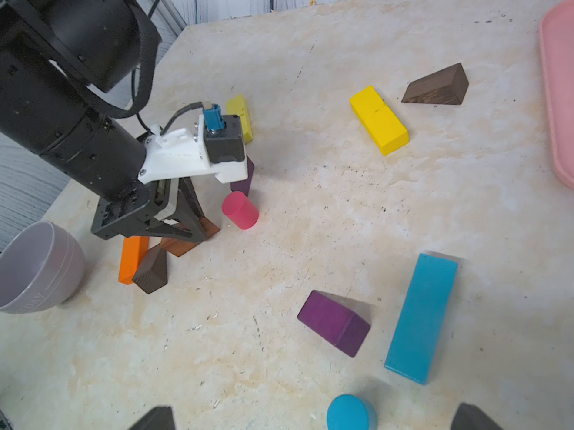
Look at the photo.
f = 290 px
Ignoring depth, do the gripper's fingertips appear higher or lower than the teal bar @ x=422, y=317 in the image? lower
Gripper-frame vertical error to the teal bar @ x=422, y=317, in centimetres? down: 5.5 cm
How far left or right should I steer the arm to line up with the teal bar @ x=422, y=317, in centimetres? right: 7.8 cm
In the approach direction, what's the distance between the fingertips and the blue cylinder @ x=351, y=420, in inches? 2.5 in
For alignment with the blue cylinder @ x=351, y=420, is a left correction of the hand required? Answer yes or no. no
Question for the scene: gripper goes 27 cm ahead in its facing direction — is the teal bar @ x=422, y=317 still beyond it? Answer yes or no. no
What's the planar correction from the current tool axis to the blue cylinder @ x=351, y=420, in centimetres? right: 2.2 cm / down: 9.4 cm
